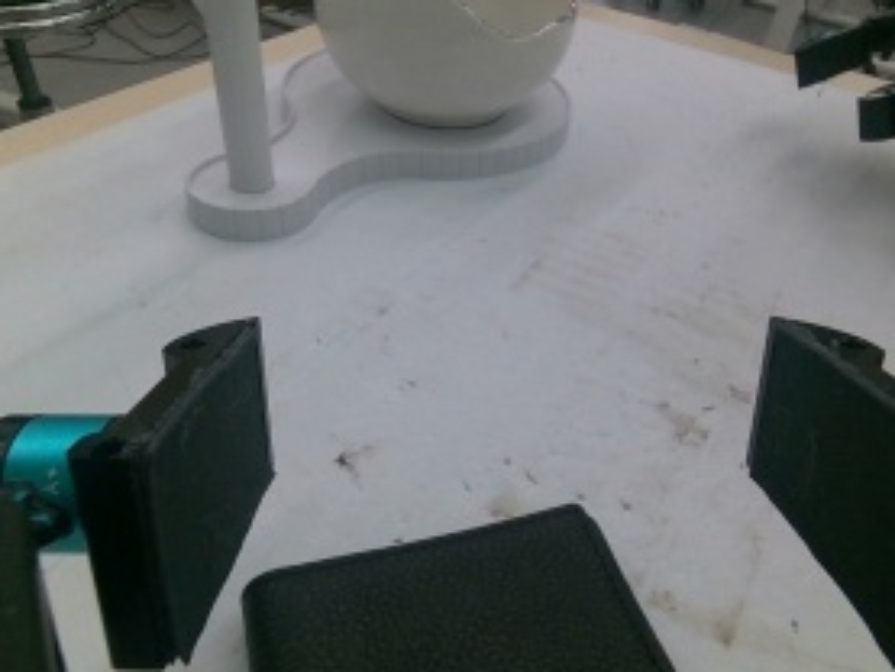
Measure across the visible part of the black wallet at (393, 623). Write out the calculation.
Actual size ≈ 9.4 cm
Opposite edges: (247, 623), (644, 623)
Size in pixels = 644 − 247 = 397 px
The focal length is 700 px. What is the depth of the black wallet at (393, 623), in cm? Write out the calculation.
Distance = focal length × actual size / size in pixels = 700 × 9.4 / 397 = 16.6 cm
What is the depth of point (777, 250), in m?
0.34
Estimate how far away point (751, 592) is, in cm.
19.7
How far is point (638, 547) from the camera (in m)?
0.20
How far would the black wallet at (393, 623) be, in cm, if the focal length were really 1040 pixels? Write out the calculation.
Distance = focal length × actual size / size in pixels = 1040 × 9.4 / 397 = 24.6 cm
